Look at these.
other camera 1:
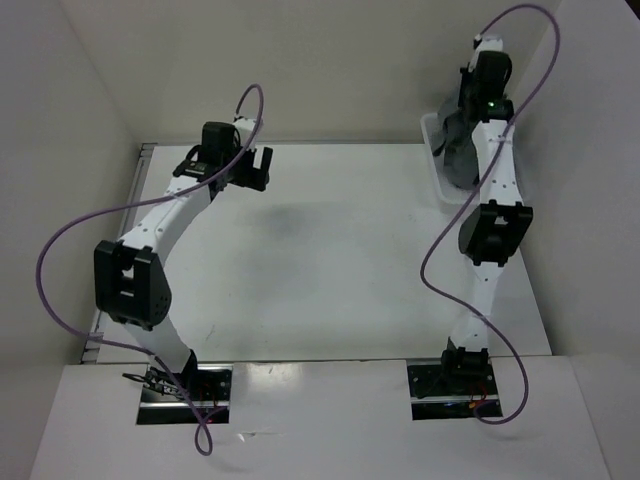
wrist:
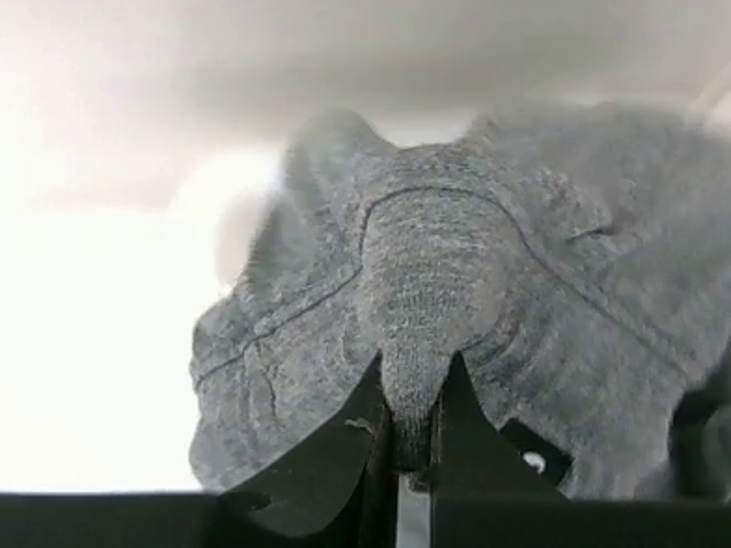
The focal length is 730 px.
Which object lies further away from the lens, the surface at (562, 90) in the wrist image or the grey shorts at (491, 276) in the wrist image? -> surface at (562, 90) in the wrist image
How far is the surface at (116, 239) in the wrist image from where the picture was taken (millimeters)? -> 440
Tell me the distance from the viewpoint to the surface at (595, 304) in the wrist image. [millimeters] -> 162
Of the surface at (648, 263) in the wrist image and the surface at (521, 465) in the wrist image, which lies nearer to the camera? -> surface at (521, 465) in the wrist image
